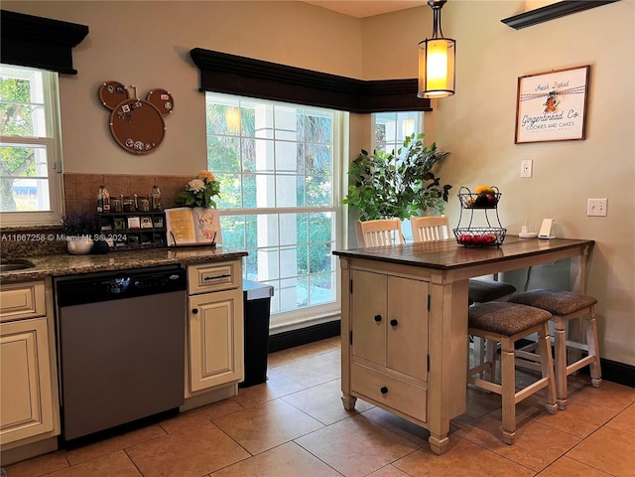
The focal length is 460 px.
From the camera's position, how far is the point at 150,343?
7.66 ft

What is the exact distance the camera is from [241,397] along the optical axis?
276cm

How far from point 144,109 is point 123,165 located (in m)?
0.36

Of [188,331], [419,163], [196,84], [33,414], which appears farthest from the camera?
[419,163]

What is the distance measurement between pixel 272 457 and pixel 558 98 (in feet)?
9.21

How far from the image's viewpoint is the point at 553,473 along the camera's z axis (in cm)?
199

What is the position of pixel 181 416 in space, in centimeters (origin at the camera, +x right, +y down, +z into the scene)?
(-75, 97, 252)

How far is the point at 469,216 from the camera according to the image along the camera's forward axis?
362 cm

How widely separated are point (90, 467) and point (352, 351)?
1.35 metres

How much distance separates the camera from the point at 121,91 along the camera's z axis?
2.73 meters

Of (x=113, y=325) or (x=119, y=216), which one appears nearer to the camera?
(x=113, y=325)

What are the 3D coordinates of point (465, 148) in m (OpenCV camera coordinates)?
(1.16, -0.70, 3.60)

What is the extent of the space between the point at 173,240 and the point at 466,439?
1.95 m

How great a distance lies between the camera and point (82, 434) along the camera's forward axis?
2180 millimetres

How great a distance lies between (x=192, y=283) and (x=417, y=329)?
3.92 feet

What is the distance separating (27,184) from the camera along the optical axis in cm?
253

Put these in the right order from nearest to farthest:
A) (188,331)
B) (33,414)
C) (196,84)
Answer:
(33,414)
(188,331)
(196,84)

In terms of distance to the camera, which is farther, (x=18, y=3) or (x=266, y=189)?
(x=266, y=189)

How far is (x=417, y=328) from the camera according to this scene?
2.17 meters

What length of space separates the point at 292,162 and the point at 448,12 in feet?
5.59

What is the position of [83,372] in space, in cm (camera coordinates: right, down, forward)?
(-109, 62, 215)

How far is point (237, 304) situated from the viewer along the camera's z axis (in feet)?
8.75

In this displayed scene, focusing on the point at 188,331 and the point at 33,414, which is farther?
the point at 188,331
